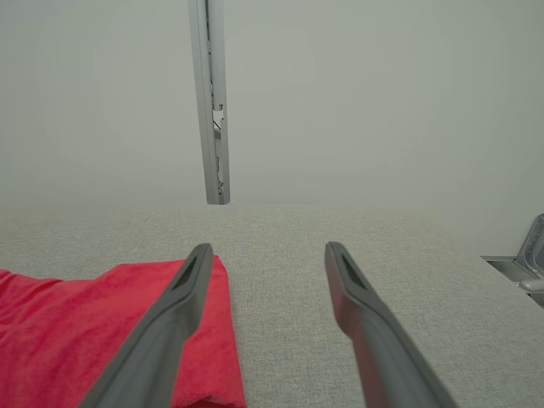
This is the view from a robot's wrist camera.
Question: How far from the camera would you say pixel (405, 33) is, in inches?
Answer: Maybe 26.4 inches.

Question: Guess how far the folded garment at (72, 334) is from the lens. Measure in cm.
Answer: Its depth is about 18.4 centimetres.

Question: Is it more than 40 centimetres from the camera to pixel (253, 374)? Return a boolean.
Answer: false

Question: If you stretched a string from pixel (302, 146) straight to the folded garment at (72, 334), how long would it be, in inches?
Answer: 26.3 inches

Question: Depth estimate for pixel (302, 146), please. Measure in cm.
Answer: Roughly 76.4 centimetres from the viewpoint.

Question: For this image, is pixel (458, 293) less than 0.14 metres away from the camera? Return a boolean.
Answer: false

